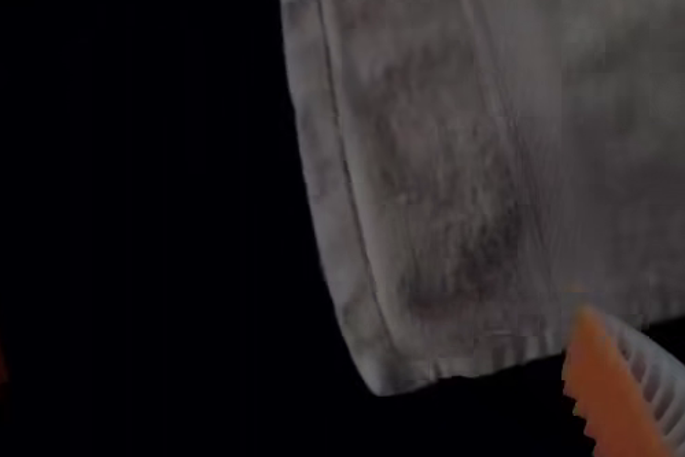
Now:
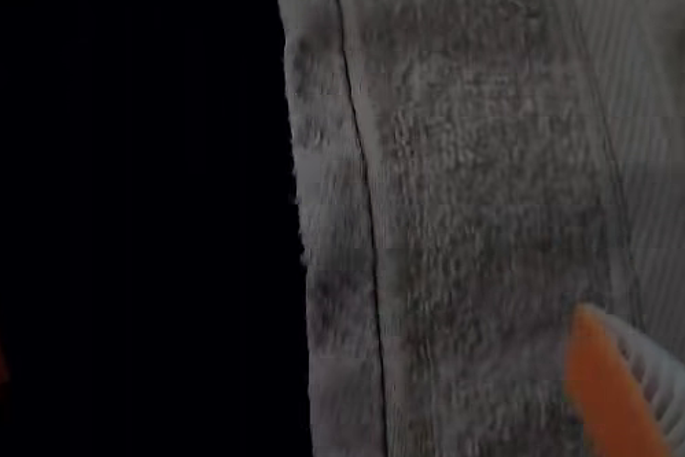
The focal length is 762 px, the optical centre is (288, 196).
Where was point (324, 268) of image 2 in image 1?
out of view
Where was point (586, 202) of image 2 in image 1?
out of view
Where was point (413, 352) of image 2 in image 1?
[341, 30]
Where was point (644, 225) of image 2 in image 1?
out of view
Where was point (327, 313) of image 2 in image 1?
[289, 16]
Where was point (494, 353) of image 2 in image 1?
[390, 29]
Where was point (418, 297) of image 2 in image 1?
[341, 3]
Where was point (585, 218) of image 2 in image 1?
out of view
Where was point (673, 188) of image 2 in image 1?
out of view
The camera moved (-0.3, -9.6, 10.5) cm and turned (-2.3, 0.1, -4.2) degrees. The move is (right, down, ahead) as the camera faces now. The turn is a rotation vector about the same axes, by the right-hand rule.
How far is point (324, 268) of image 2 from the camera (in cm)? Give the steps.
Match in image 1: out of view, so can't triangulate
Depth ≈ 15.2 cm
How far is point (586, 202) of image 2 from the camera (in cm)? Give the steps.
Match in image 1: out of view, so can't triangulate
Depth ≈ 15.2 cm
